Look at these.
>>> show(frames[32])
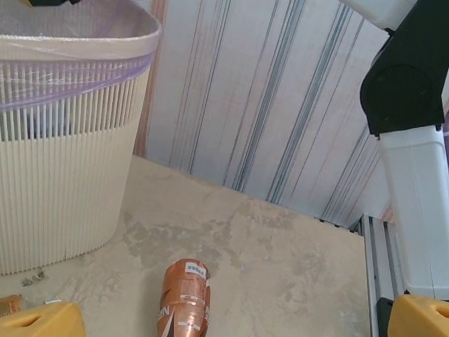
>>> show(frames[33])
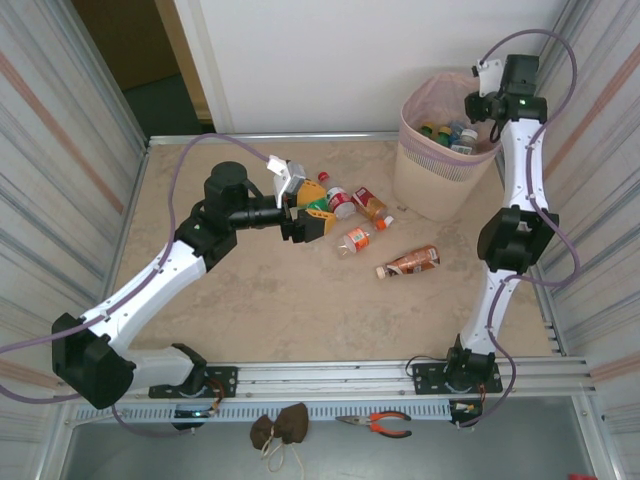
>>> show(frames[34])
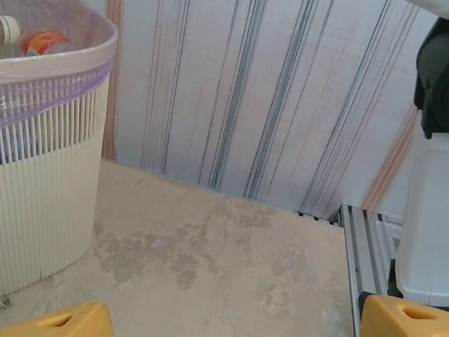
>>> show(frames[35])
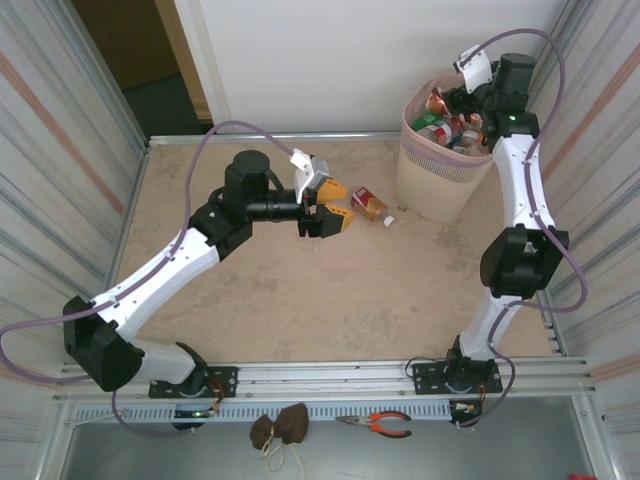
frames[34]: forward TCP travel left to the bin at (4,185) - 25 cm
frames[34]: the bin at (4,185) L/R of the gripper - Left
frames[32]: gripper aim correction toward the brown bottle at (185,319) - 5 cm left, then 25 cm down
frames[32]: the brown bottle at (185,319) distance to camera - 42 cm
